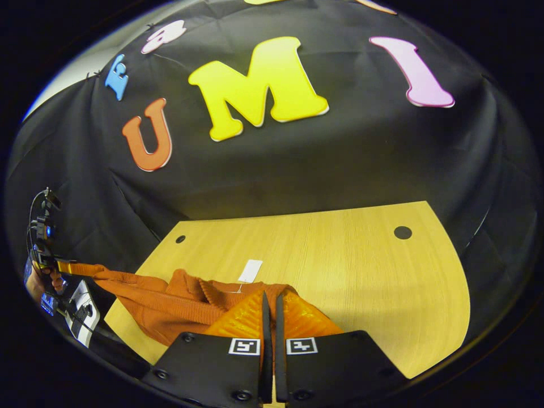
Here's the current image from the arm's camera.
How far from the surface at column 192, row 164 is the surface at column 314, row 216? 479 mm
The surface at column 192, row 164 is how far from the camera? 571 mm
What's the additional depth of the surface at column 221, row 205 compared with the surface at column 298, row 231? 97 mm
